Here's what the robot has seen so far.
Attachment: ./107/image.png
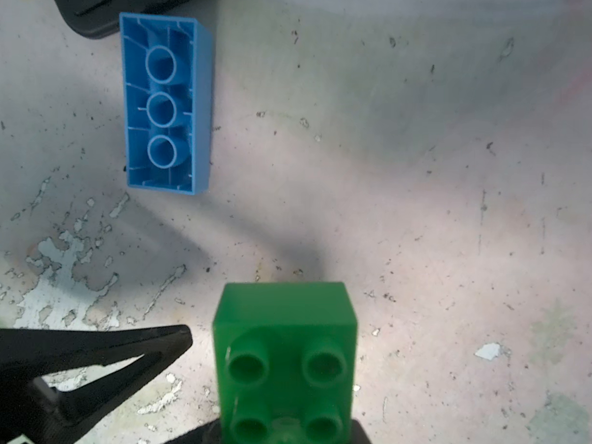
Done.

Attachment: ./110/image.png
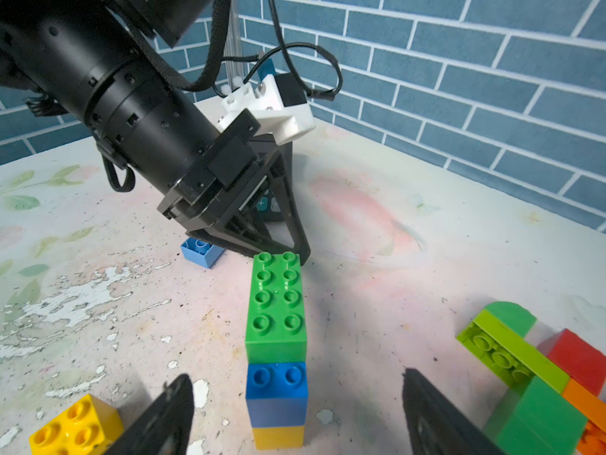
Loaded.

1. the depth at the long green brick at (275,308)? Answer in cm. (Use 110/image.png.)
13.3
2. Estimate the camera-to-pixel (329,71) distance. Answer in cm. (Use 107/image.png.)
15.8
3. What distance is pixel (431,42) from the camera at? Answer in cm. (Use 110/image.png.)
41.6
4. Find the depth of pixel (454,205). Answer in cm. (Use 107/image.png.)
16.6
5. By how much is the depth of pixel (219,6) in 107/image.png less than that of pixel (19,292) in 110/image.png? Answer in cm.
8.3
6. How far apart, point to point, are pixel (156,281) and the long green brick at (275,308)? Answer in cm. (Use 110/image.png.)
19.0
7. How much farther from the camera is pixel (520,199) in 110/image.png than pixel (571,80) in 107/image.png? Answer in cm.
27.9
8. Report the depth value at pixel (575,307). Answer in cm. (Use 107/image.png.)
17.2
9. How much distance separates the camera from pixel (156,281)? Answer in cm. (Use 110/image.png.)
26.0
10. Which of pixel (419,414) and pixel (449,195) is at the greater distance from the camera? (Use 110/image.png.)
pixel (449,195)
